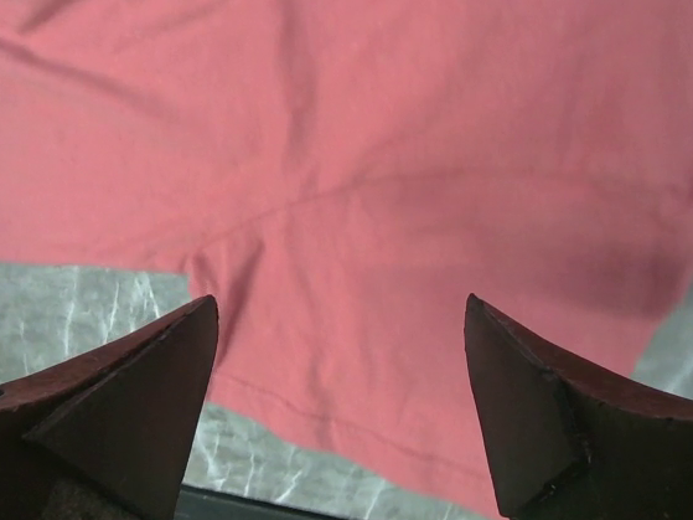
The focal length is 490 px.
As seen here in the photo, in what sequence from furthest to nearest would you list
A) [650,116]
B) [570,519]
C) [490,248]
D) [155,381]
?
[490,248]
[650,116]
[155,381]
[570,519]

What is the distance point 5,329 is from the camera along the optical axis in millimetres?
322

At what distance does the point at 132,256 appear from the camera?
26.7cm

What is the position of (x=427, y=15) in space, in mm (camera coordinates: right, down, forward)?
(31, -94, 184)

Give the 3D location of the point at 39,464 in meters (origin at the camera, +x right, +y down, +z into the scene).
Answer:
(-0.043, 0.028, 0.068)

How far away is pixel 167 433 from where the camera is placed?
0.112 meters

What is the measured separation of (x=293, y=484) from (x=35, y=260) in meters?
0.202

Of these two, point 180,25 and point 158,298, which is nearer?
point 180,25

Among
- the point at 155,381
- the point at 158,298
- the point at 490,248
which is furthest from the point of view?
the point at 158,298

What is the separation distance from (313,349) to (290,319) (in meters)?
0.019

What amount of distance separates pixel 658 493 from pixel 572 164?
150 mm

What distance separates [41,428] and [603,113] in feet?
0.618

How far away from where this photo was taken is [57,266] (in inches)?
11.38

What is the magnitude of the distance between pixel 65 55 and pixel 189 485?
0.256m

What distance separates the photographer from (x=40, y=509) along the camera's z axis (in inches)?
2.76

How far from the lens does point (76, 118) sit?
253 millimetres

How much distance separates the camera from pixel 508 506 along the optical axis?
0.104 metres

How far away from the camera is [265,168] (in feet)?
0.737

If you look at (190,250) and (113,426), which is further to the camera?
(190,250)

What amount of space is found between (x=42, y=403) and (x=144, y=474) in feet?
0.121

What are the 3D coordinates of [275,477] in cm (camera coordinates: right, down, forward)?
(-4.0, 12.4, 28.0)

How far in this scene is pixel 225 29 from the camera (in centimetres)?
21.2

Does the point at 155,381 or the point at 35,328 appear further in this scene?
the point at 35,328
